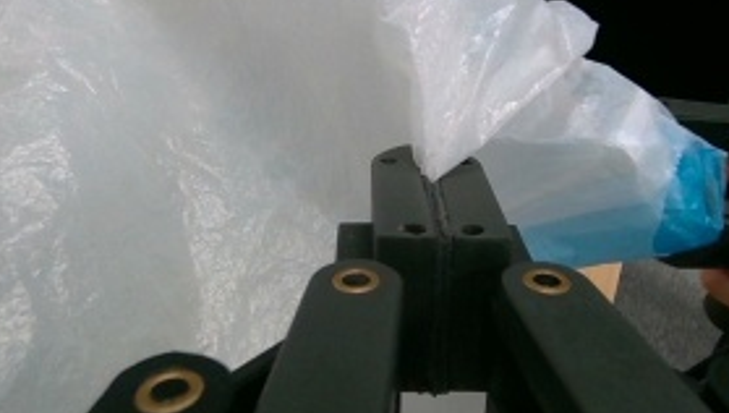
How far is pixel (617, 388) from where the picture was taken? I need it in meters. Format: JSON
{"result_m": 0.055}
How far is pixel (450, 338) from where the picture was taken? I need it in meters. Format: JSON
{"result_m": 0.086}
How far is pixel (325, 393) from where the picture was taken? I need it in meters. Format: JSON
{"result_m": 0.058}
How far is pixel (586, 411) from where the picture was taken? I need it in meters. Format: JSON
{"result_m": 0.054}
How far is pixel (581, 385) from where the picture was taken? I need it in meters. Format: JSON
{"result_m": 0.056}
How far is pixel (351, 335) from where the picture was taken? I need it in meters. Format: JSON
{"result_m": 0.064}
